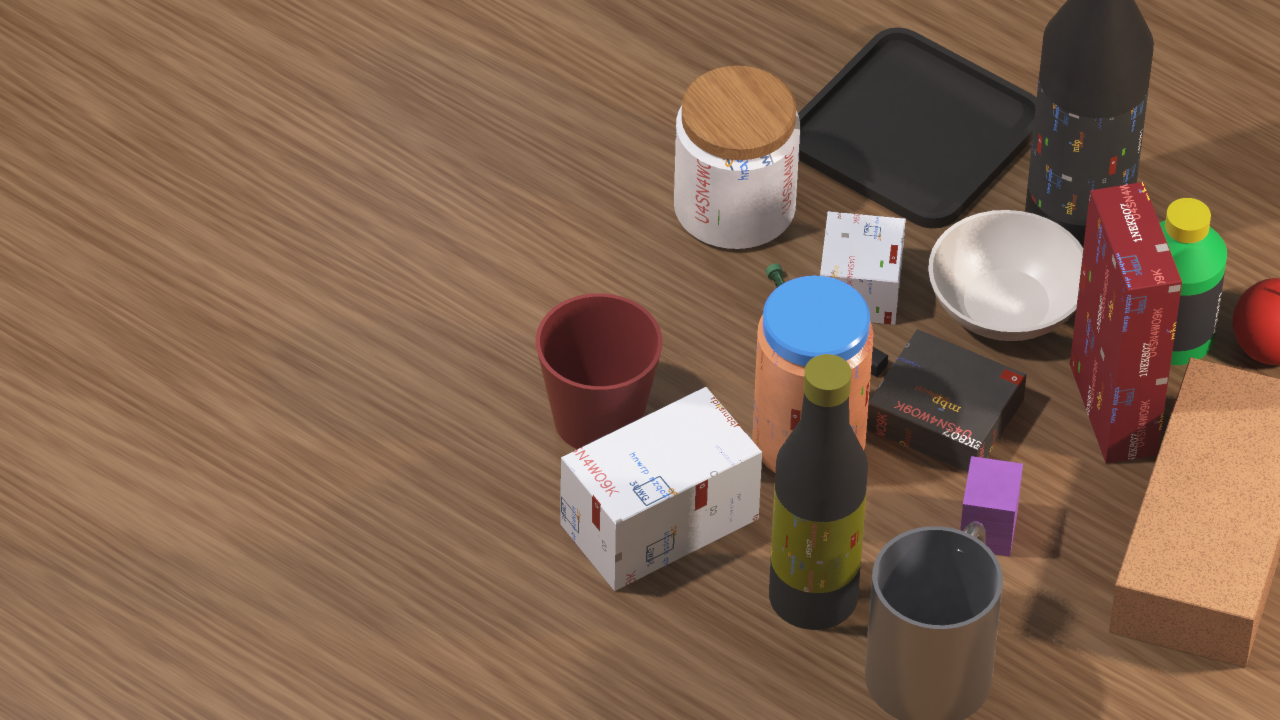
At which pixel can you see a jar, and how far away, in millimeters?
[736, 157], 3747 millimeters

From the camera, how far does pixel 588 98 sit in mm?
3914

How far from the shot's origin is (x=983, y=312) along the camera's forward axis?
12.408 feet

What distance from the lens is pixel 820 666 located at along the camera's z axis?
11.758ft

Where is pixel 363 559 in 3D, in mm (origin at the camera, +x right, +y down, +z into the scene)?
(-186, 134, 3636)

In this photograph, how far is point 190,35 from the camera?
3.949 meters

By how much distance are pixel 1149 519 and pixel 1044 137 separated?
0.303 m

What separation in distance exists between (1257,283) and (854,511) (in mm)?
395

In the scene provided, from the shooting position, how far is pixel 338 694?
356.3 centimetres

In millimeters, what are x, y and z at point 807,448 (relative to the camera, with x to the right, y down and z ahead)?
(108, 57, 3483)

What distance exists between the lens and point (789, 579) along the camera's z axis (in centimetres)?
357.2

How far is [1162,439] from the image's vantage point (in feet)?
12.189

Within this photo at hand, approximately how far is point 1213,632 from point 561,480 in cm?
44.6

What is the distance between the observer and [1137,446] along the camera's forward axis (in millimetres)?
3693

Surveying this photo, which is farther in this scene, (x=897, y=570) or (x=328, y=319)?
(x=328, y=319)

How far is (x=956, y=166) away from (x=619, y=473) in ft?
1.397
